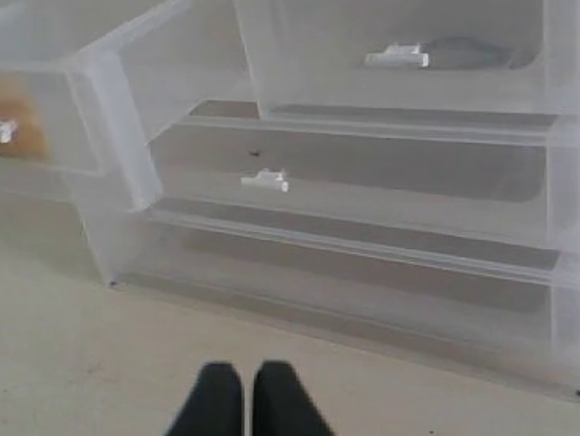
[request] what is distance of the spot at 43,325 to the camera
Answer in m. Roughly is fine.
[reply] about 0.56 m
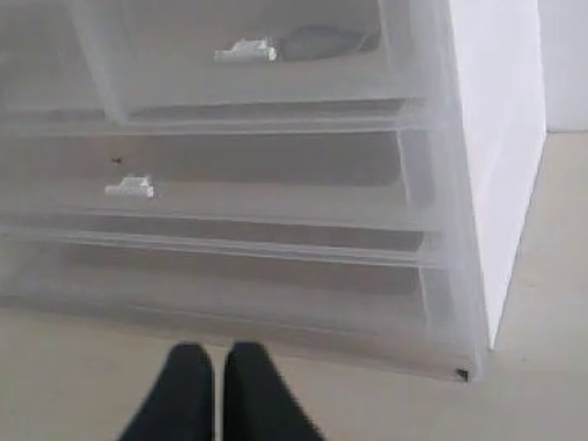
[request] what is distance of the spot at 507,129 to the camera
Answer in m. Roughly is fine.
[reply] about 0.47 m
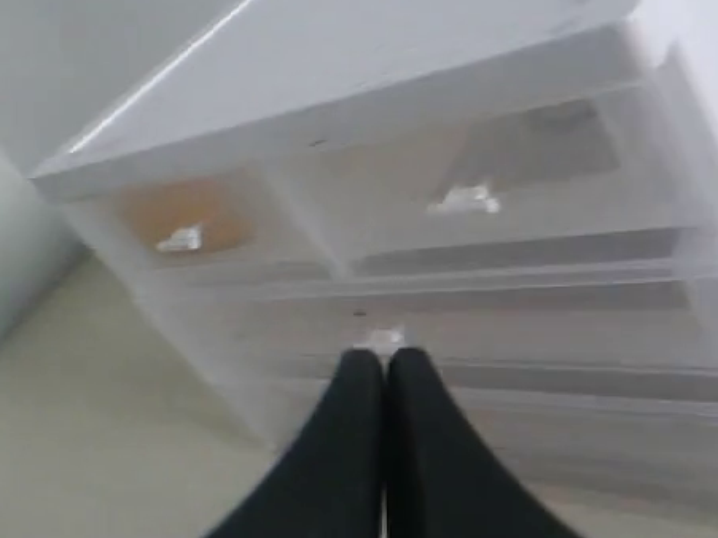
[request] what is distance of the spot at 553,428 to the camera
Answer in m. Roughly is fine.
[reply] about 0.37 m
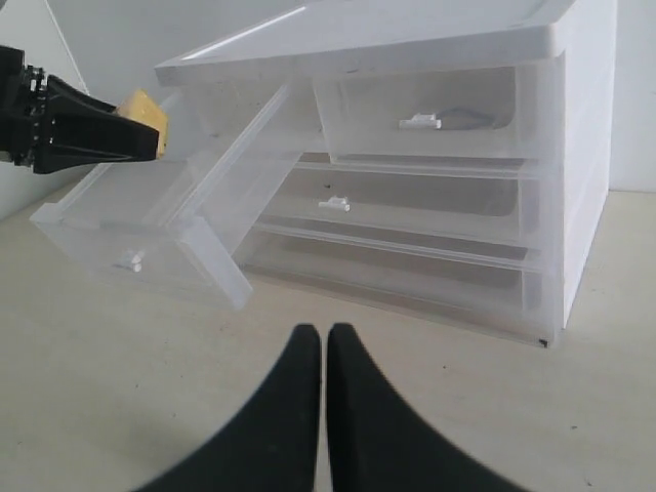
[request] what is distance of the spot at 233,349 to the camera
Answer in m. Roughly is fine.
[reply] about 0.47 m
